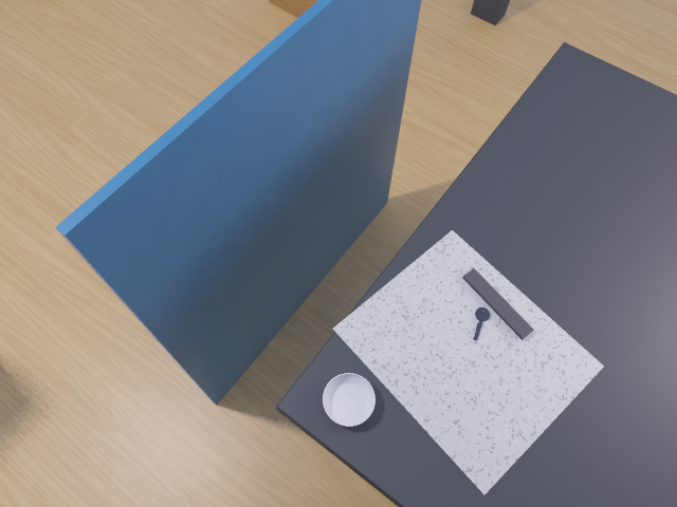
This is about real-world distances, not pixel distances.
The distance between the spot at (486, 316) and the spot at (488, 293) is 3.7 centimetres.
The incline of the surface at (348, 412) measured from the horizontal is 0 degrees.
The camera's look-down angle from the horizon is 62 degrees.
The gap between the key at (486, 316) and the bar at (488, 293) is 0.8 centimetres.
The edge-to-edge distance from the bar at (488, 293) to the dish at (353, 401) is 22.5 centimetres.
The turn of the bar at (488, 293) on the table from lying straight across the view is 53 degrees.
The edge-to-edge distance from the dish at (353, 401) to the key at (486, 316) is 17.2 centimetres.
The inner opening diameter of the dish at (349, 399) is 7.0 centimetres.
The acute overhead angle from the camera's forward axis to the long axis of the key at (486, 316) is 30 degrees.
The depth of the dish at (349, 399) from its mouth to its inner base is 1.6 centimetres.
